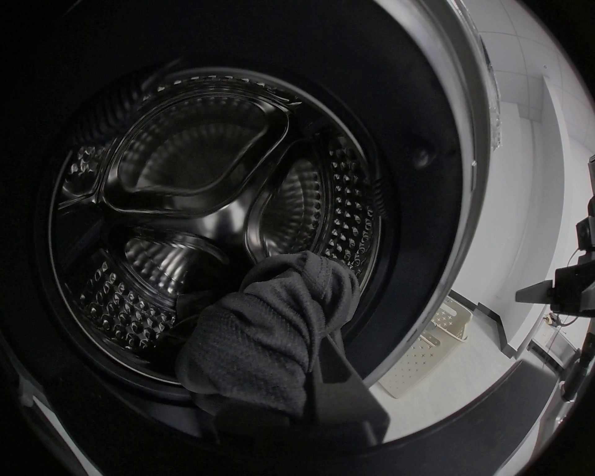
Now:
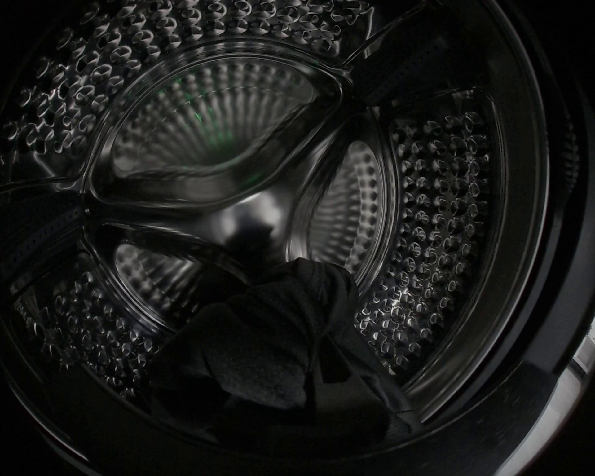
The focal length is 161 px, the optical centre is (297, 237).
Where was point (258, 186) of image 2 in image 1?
[230, 198]
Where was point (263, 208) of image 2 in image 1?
[232, 210]
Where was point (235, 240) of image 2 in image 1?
[213, 232]
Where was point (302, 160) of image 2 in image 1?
[258, 176]
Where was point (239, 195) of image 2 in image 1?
[217, 205]
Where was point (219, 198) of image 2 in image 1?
[203, 205]
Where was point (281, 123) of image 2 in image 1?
[243, 150]
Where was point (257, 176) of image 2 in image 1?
[227, 190]
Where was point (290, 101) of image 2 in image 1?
[250, 130]
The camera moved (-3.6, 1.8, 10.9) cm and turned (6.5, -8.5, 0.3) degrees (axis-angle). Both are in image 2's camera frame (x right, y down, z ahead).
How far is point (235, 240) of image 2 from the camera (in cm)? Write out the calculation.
Same point in image 1: (213, 232)
Lens distortion: too large to triangulate
Depth ≈ 17.7 cm
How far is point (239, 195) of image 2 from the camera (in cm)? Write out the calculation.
Same point in image 1: (217, 205)
Lens distortion: too large to triangulate
Depth ≈ 16.4 cm
